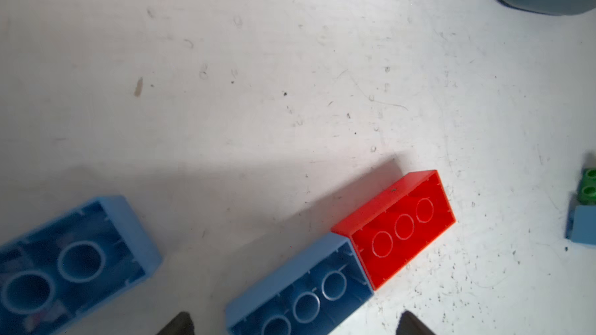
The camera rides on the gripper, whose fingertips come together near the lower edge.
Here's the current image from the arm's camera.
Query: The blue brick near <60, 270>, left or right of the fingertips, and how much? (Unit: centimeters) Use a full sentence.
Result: I need to move sideways to line up with the blue brick near <60, 270>, and the move is 7.6 cm to the left.
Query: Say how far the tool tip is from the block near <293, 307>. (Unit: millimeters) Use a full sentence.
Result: The gap from the gripper tips to the block near <293, 307> is around 6 mm.
